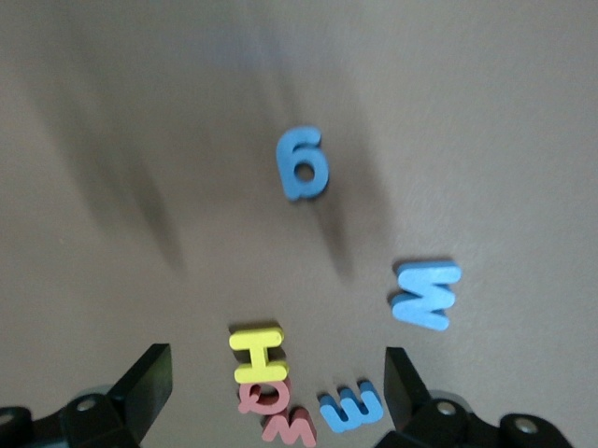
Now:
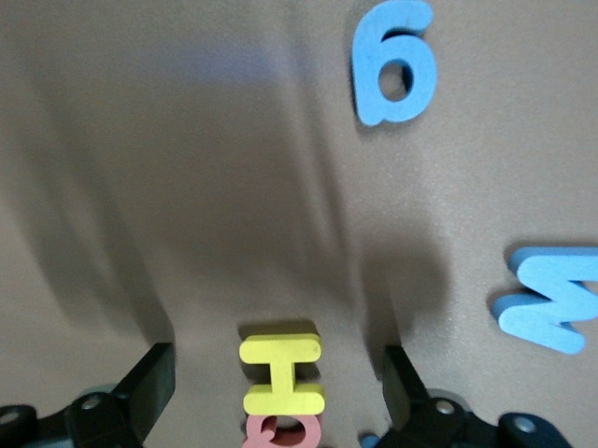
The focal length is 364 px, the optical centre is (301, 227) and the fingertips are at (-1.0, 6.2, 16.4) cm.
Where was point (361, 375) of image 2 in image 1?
[312, 352]
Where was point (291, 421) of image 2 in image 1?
[270, 388]
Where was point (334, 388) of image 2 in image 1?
[295, 363]
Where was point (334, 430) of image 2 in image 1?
[300, 393]
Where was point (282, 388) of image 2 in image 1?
[259, 364]
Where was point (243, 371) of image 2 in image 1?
[232, 352]
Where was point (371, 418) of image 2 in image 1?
[323, 382]
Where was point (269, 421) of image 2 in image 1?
[254, 388]
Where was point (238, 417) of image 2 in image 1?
[232, 385]
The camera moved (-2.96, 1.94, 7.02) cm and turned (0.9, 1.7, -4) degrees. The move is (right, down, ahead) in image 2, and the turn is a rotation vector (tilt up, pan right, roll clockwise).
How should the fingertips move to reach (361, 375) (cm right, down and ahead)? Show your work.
Same point in image 1: (312, 352)
Lens distortion: small
Without the rotation = (312, 352) rotated by (-0.9, -1.7, 4) degrees = (292, 358)
Parallax in x = 292 - 361 = -69 px
Pixels from centre = 292 - 301 = -9 px
Depth = (focal length * move right - pixels from centre * move ahead) / parallax = (364 * (-2.96) - (-9) * 7.02) / (-69) = (-1077.44 - (-63.18)) / (-69) = -1014.26 / (-69) = 14.7 cm
Right of the camera = (x - centre x) * depth / focal length = (361 - 301) * 14.7 / 364 = 2.4 cm
Down from the camera = (y - centre y) * depth / focal length = (375 - 227) * 14.7 / 364 = 6.0 cm
Offset = (right, down, depth) - fingertips = (2.4, 6.0, 14.7) - (-1.0, 6.2, 16.4) = (3.4, -0.2, -1.7) cm
Would closing now pinch that exact spot? maybe
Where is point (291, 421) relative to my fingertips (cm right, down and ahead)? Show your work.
Same point in image 1: (270, 388)
Lens distortion: small
Without the rotation = (270, 388) rotated by (-0.9, -1.7, 4) degrees = (247, 392)
Parallax in x = 247 - 291 = -44 px
Pixels from centre = 247 - 301 = -54 px
Depth = (focal length * move right - pixels from centre * move ahead) / parallax = (364 * (-2.96) - (-54) * 7.02) / (-44) = (-1077.44 - (-379.08)) / (-44) = -698.36 / (-44) = 15.9 cm
Right of the camera = (x - centre x) * depth / focal length = (291 - 301) * 15.9 / 364 = -0.4 cm
Down from the camera = (y - centre y) * depth / focal length = (421 - 227) * 15.9 / 364 = 8.5 cm
Offset = (right, down, depth) - fingertips = (-0.4, 8.5, 15.9) - (-1.0, 6.2, 16.4) = (0.6, 2.3, -0.5) cm
Would closing now pinch that exact spot? no
